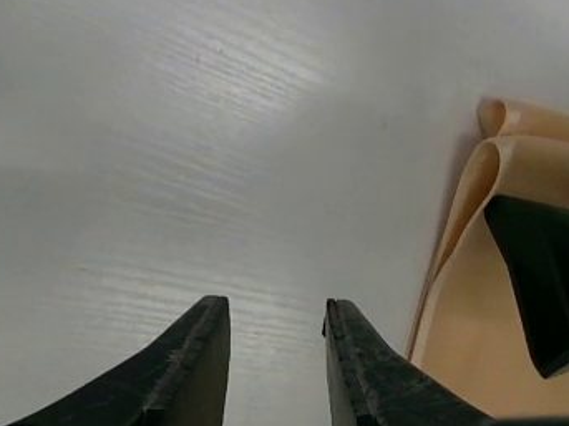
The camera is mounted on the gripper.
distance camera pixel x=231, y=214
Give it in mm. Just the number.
249

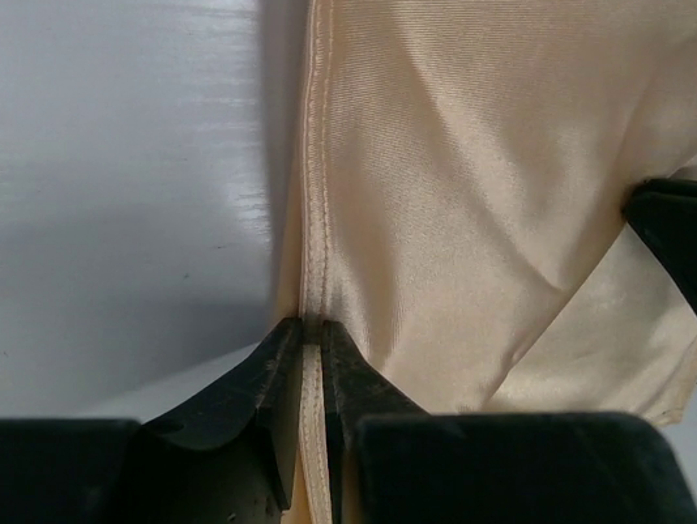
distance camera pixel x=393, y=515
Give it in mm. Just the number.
33

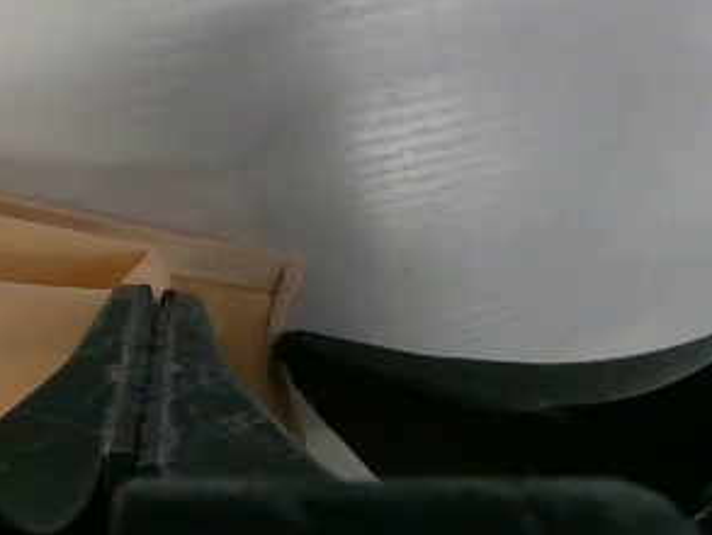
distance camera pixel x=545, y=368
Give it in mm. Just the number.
176

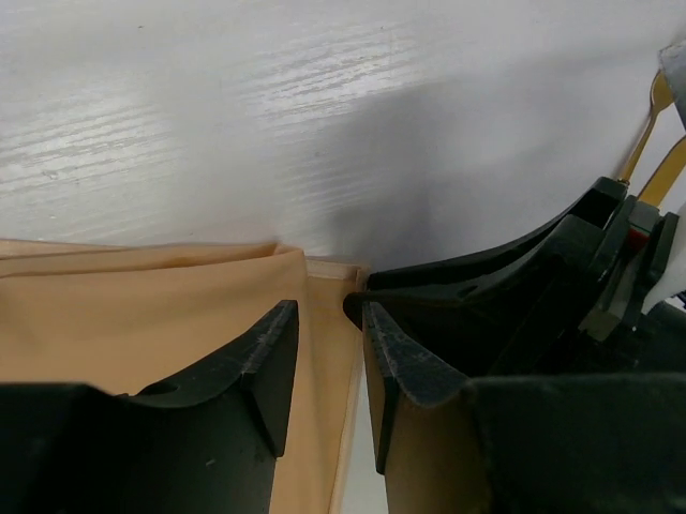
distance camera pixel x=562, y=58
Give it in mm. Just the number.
223

